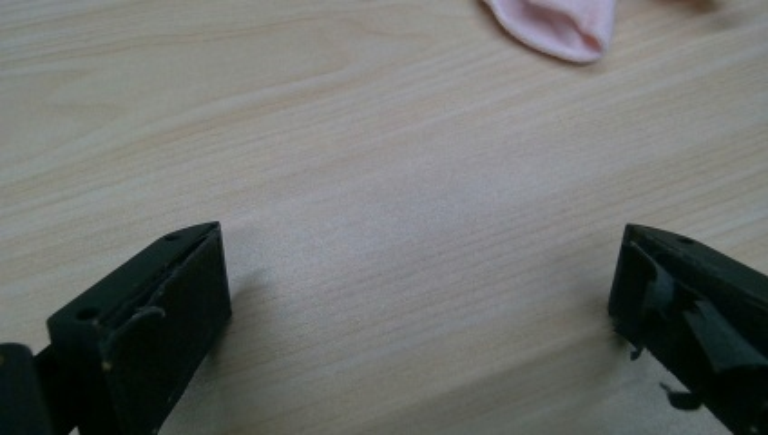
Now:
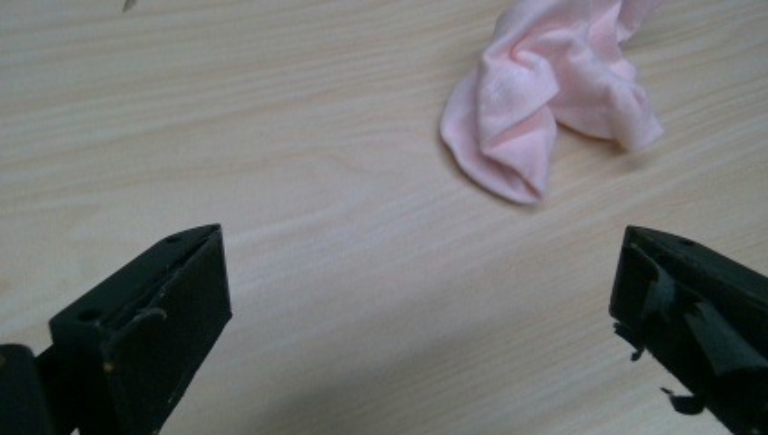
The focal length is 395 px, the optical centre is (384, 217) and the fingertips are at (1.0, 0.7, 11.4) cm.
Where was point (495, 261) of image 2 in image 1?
[545, 124]
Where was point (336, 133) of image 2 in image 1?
out of view
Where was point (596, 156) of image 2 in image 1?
[675, 15]
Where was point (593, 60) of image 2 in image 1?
out of view
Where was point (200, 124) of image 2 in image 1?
out of view
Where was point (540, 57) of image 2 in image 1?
out of view
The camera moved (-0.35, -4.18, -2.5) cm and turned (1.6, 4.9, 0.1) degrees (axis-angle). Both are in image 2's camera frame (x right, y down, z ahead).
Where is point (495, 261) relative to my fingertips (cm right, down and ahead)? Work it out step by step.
In image 1: (545, 124)
Lens distortion: small
Without the rotation = (545, 124) rotated by (-1.6, -4.9, -0.1) degrees = (506, 138)
Parallax in y = 138 − 261 = -123 px
Pixels from centre = 138 − 217 = -79 px
Depth = (focal length × move down − pixels from centre × move ahead) ÷ parallax = (395 × (-4.18) − (-79) × (-2.5)) ÷ (-123) = (-1651.1 − 197.5) ÷ (-123) = -1848.6 ÷ (-123) = 15.0 cm
Right of the camera = (x − centre x) × depth ÷ focal length = (495 − 384) × 15.0 ÷ 395 = 4.2 cm
Down from the camera = (y − centre y) × depth ÷ focal length = (261 − 217) × 15.0 ÷ 395 = 1.7 cm
Offset = (right, down, depth) − fingertips = (4.2, 1.7, 15.0) − (1.0, 0.7, 11.4) = (3.2, 1.0, 3.6) cm
Would the fingertips close on that exact spot? no
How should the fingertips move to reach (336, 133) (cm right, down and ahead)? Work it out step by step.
In image 1: out of view, so can't triangulate
Depth by eye ≈ 17.3 cm
Right of the camera = (x − centre x) × depth ÷ focal length = (336 − 384) × 17.3 ÷ 395 = -2.1 cm
Down from the camera = (y − centre y) × depth ÷ focal length = (133 − 217) × 17.3 ÷ 395 = -3.7 cm
Offset = (right, down, depth) − fingertips = (-2.1, -3.7, 17.3) − (1.0, 0.7, 11.4) = (-3.1, -4.4, 5.9) cm
Would the fingertips close on that exact spot? no
